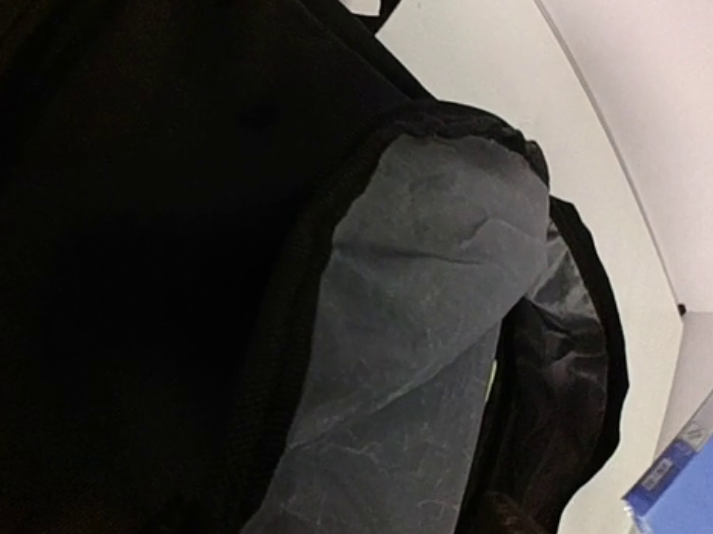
[request] Tell me the distance between the camera and the spot at pixel (518, 310). Tell me briefly.
[reply] About 37.0 centimeters from the camera.
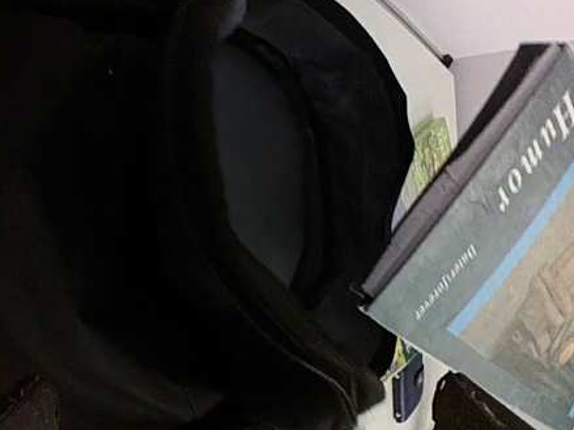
[request] Tell me the distance between the camera and the spot at pixel (544, 82). Tell me briefly.
[reply] About 19.1 centimeters from the camera.
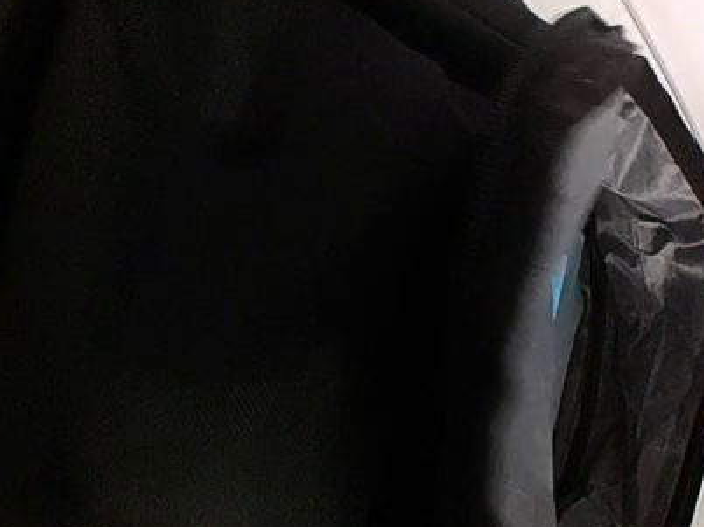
[request] Tell me the distance between the camera and the spot at pixel (664, 202). Tell me briefly.
[reply] About 31.0 centimeters from the camera.
